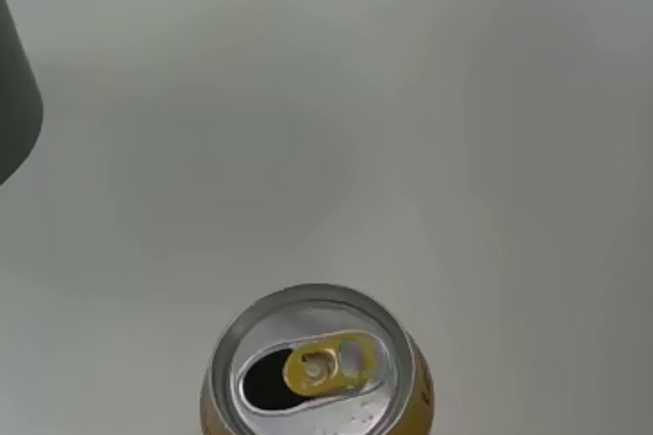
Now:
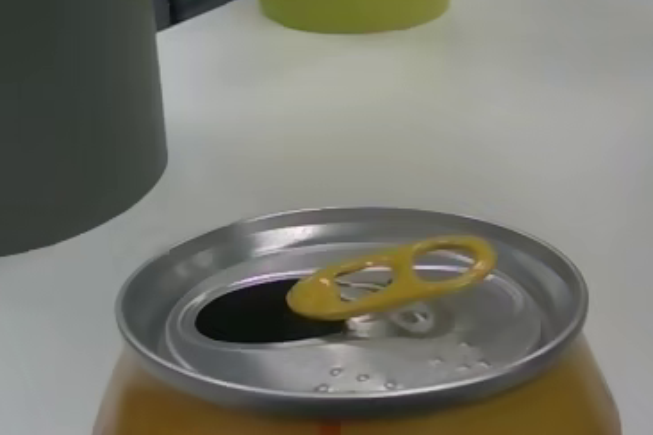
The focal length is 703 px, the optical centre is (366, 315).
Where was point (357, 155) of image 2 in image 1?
[200, 63]
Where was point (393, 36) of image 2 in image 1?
out of view
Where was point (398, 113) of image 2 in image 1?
[222, 7]
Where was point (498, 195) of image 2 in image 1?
[325, 83]
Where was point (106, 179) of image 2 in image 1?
out of view
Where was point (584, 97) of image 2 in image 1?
out of view
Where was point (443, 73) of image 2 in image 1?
out of view
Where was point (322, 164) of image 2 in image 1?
[172, 79]
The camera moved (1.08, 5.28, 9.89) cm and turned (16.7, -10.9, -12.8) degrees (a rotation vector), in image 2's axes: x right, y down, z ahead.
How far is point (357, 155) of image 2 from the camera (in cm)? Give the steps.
Same point in image 1: (200, 63)
Lens distortion: small
Corrected for the turn = (200, 63) rotated by (-16.7, 10.9, 12.8) degrees = (375, 266)
Shift in y = 266 - 155 = 111 px
Pixels from centre = 266 - 315 = -49 px
Depth = (focal length × move down - pixels from centre × move ahead) / shift = (703 × 5.28 - (-49) × 9.89) / 111 = (3711.84 - (-484.61)) / 111 = 4196.45 / 111 = 37.8 cm
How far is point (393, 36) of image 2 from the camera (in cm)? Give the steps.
Same point in image 1: out of view, so can't triangulate
Depth by eye ≈ 52.7 cm
